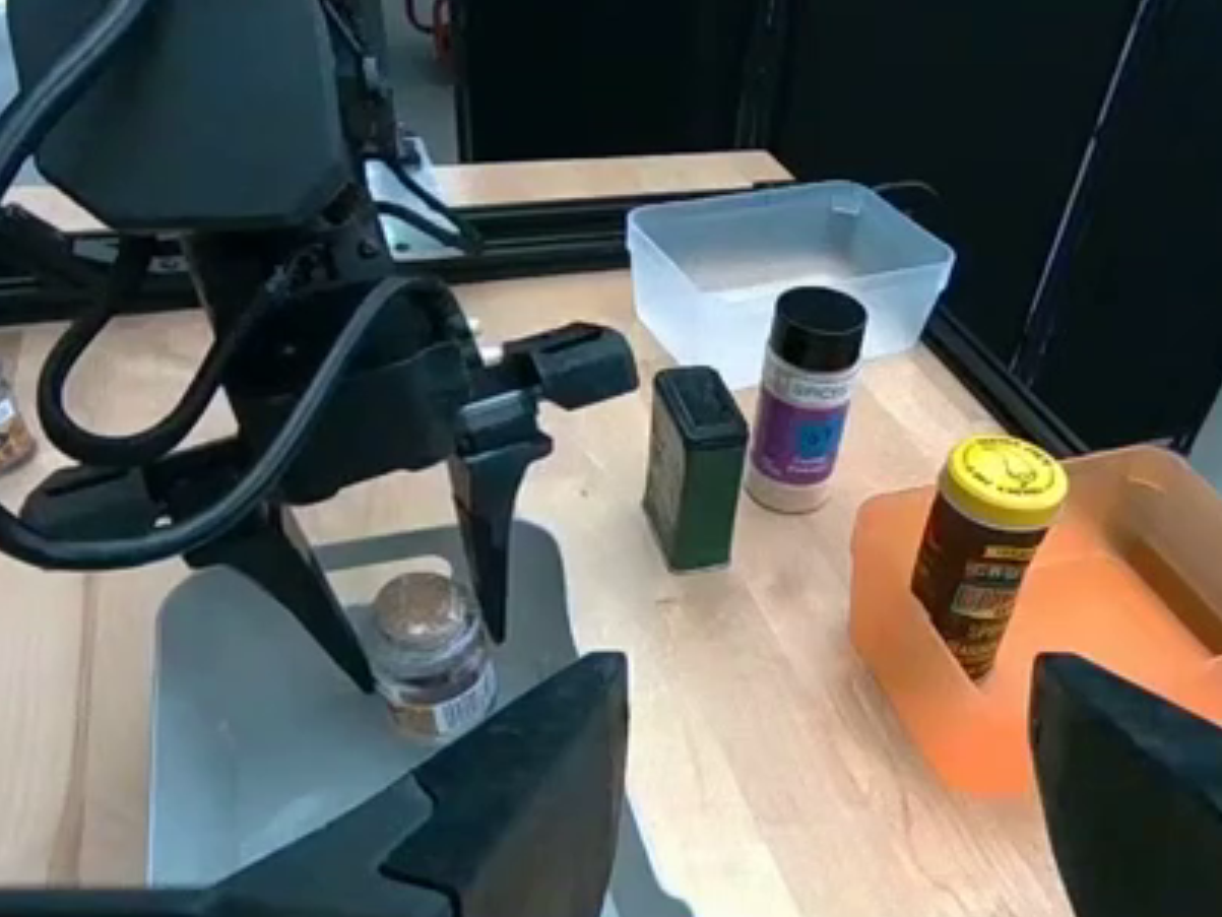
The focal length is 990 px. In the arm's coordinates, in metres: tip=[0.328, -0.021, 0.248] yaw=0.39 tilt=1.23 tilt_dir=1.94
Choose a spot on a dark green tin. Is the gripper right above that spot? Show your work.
Dark green tin: pixel (693, 467)
Where the gripper would land: below the image
Error right in the image ≈ -0.020 m
Error up in the image ≈ 0.277 m
Image right, in the arm's axes = (cos(yaw), sin(yaw)) = (cos(0.39), sin(0.39)) = (0.925, 0.380)
Image up, in the arm's axes = (-sin(yaw), cos(yaw)) = (-0.380, 0.925)
Move = error right · image right + error up · image up = -0.020 · (0.925, 0.380) + 0.277 · (-0.380, 0.925) = (-0.124, 0.249) m
New position = tip + move = (0.328, -0.021) + (-0.124, 0.249) = (0.204, 0.228) m
Distance to move = √((-0.124)² + 0.249²) = 0.278 m
Lined up (within 0.02 m)? 0.278 ≥ 0.02, so no
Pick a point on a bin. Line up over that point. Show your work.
Bin: pixel (242, 787)
Where the gripper would land: below the image
Error right in the image ≈ -0.182 m
Error up in the image ≈ 0.142 m
Image right, in the arm's axes = (cos(yaw), sin(yaw)) = (cos(0.39), sin(0.39)) = (0.925, 0.380)
Image up, in the arm's axes = (-sin(yaw), cos(yaw)) = (-0.380, 0.925)
Move = error right · image right + error up · image up = -0.182 · (0.925, 0.380) + 0.142 · (-0.380, 0.925) = (-0.222, 0.062) m
New position = tip + move = (0.328, -0.021) + (-0.222, 0.062) = (0.106, 0.041) m
Distance to move = √((-0.222)² + 0.062²) = 0.230 m
Lined up before moving (within 0.02 m)? 0.230 ≥ 0.02, so no
